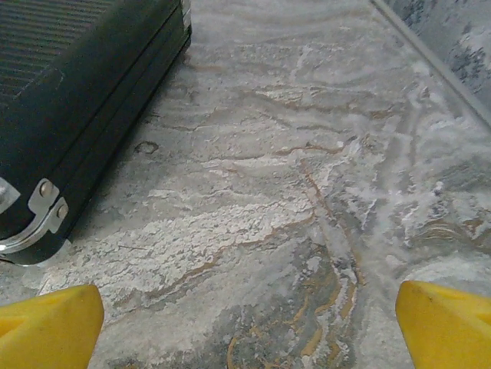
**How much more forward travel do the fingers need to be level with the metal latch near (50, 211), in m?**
0.035 m

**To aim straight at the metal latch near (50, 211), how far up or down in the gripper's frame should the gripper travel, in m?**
up: 0.011 m

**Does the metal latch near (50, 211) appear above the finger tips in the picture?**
yes

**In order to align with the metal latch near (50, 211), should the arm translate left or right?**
left

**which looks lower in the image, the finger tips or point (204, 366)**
point (204, 366)

